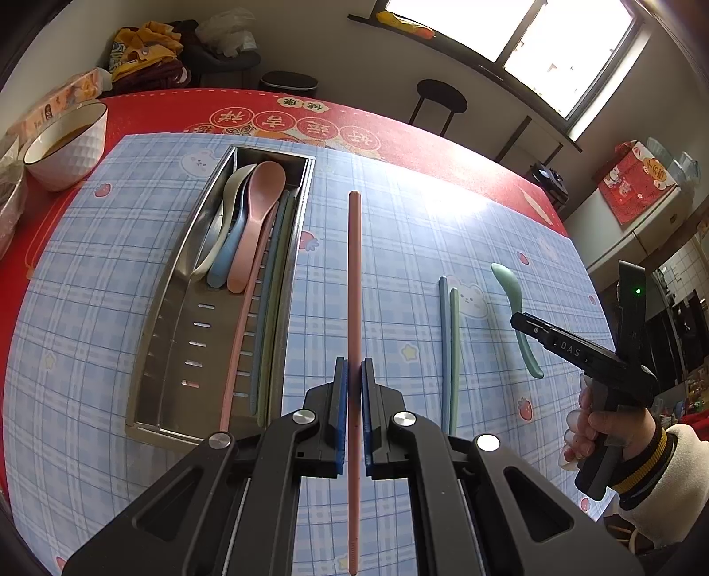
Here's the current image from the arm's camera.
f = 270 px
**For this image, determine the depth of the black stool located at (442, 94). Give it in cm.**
91.2 centimeters

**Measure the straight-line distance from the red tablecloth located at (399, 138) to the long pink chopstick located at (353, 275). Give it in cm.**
43.9 centimeters

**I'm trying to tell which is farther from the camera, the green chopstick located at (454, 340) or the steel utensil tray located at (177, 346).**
the green chopstick

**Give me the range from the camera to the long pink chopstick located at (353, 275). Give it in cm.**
12.9 centimeters

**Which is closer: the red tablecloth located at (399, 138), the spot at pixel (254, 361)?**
the spot at pixel (254, 361)

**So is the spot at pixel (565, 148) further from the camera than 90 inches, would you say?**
nope

